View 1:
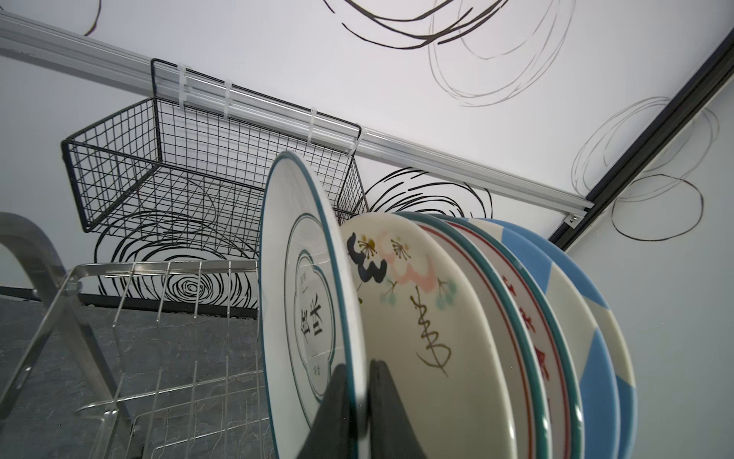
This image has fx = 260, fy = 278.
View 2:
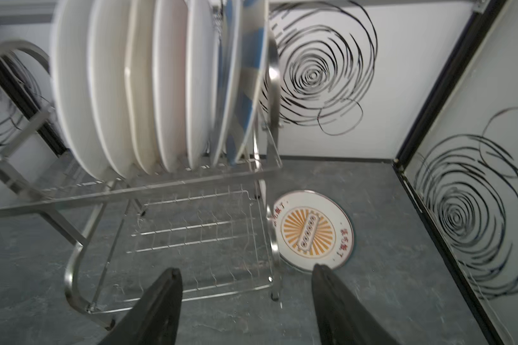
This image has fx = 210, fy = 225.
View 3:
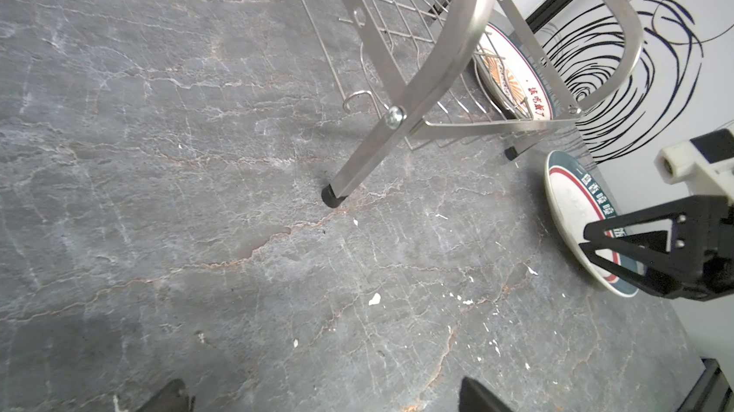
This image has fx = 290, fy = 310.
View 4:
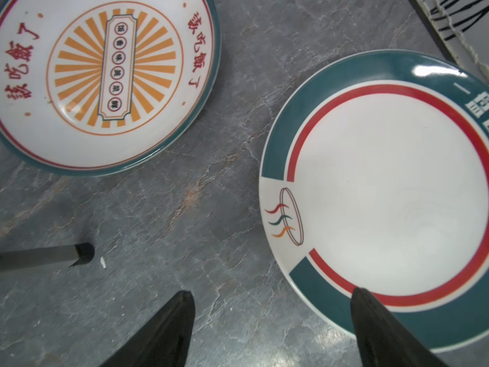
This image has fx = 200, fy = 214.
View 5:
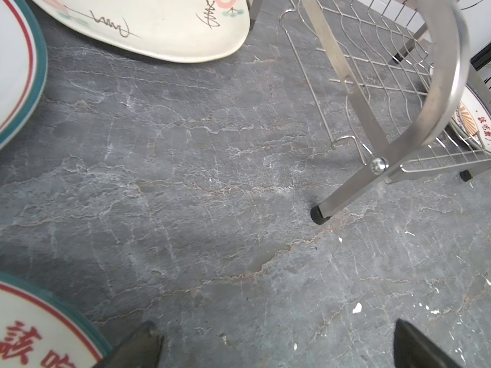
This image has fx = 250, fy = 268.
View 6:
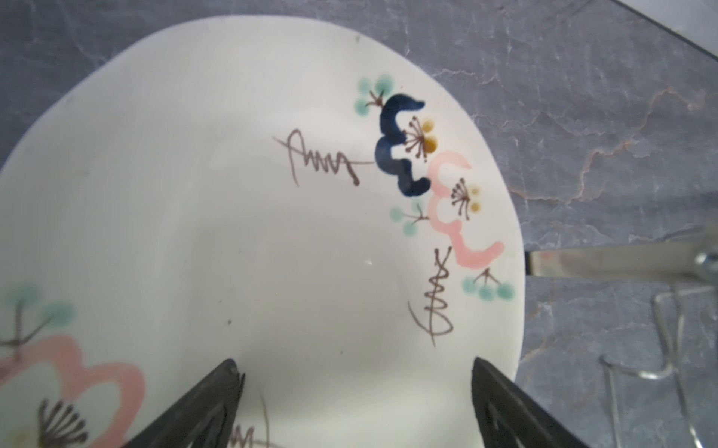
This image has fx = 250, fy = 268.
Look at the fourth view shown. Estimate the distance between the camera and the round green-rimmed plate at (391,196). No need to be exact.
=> ~0.16 m
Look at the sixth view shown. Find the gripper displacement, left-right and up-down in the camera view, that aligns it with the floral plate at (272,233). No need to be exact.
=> left by 0.04 m / up by 0.04 m
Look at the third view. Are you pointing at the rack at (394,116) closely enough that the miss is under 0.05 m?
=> no
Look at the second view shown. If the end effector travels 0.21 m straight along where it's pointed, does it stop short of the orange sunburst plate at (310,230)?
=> yes
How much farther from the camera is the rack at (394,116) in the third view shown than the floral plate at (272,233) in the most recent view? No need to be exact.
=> 0.03 m
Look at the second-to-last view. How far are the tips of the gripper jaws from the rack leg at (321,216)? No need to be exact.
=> ~0.13 m
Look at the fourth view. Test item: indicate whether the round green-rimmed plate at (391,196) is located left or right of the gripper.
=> right
